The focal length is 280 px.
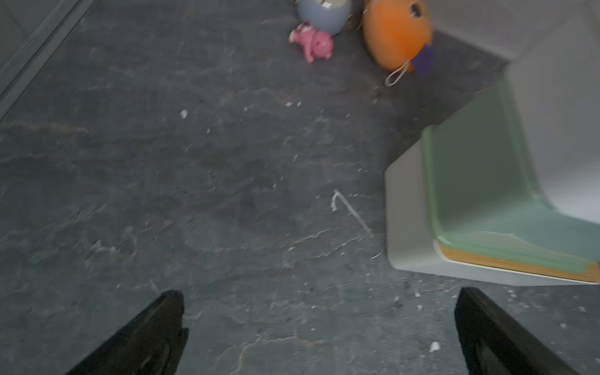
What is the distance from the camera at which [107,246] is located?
283mm

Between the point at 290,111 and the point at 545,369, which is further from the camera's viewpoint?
the point at 290,111

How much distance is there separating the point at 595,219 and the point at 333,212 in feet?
0.750

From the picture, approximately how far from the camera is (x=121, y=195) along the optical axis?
0.297 m

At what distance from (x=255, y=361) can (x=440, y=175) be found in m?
0.237

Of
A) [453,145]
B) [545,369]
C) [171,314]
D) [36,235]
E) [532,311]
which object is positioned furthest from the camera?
[532,311]

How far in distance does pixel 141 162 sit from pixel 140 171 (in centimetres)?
1.1

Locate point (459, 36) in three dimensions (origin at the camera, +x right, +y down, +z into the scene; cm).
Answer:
(33.1, -29.4, 52.9)

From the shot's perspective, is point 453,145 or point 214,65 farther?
point 214,65

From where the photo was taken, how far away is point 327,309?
308 millimetres

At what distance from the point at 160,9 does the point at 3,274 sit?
320 millimetres

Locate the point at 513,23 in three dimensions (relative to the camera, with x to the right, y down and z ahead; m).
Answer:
(0.437, -0.313, 0.507)

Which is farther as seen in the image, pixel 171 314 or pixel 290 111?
pixel 290 111

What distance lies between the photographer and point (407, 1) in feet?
1.151

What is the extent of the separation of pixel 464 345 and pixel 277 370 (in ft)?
0.749

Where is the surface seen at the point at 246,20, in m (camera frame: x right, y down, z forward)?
(-0.080, -0.236, 0.404)

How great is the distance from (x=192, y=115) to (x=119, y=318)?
201 millimetres

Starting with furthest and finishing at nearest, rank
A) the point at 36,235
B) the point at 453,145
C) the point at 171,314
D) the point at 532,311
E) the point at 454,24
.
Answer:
the point at 454,24, the point at 532,311, the point at 36,235, the point at 453,145, the point at 171,314

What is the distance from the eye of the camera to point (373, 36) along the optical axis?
383 millimetres

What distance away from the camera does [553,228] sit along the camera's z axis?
19.7cm

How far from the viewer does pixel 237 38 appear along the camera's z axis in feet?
1.279

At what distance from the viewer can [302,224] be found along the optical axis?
1.082ft

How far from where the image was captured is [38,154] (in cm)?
29.2
